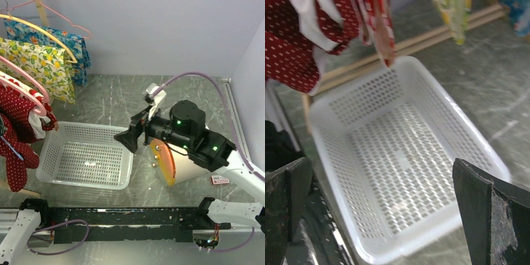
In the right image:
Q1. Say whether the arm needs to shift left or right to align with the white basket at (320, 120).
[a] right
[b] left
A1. b

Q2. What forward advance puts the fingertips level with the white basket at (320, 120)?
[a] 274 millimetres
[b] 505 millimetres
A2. a

